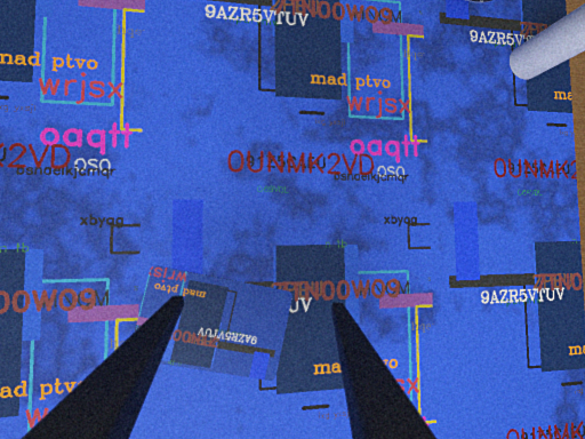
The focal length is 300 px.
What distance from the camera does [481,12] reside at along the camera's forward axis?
0.217 metres

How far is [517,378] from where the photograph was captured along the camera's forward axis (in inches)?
8.33

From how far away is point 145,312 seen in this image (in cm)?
16.9

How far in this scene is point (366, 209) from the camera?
196mm

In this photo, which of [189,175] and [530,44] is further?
[530,44]

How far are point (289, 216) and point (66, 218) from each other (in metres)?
0.129

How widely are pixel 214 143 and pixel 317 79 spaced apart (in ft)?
0.261

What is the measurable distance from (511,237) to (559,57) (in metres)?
0.119

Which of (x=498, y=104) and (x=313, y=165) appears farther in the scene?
(x=498, y=104)

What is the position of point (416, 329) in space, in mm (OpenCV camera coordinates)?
(80, 72, 200)

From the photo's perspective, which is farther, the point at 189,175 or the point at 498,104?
the point at 498,104

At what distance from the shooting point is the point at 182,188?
175 millimetres

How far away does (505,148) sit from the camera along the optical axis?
216 mm

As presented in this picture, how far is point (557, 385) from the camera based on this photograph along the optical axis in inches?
8.55

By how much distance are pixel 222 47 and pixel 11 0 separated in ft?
0.396

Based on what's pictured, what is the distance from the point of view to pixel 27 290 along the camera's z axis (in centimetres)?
15.9

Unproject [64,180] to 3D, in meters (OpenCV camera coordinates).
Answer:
(-0.131, -0.023, 0.164)

